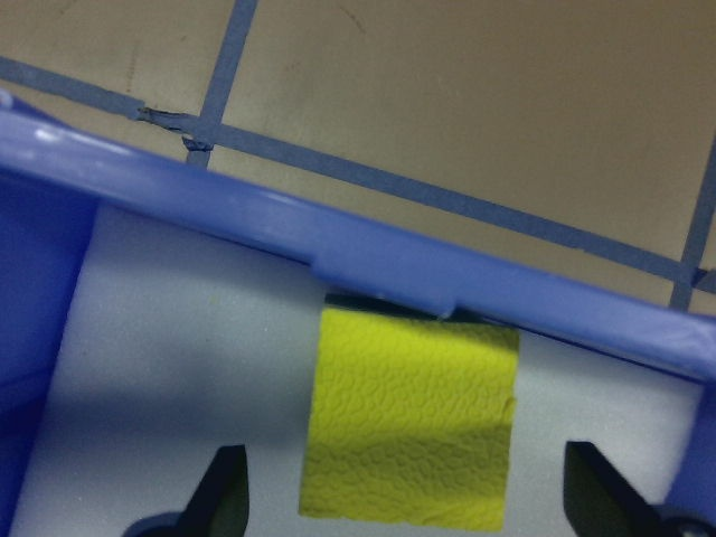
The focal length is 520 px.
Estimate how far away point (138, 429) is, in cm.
21.3
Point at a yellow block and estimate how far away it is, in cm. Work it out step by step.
Position in the image: (411, 425)
Edges: (312, 410), (509, 431)
Span in pixels = sqrt((509 - 312)^2 + (431 - 410)^2) = 198 px
Physical span: about 5.7 cm
Depth = focal length * physical span / span in pixels = 520 * 5.7 / 198 = 15.0 cm
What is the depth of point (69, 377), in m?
0.210
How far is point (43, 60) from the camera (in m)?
0.237
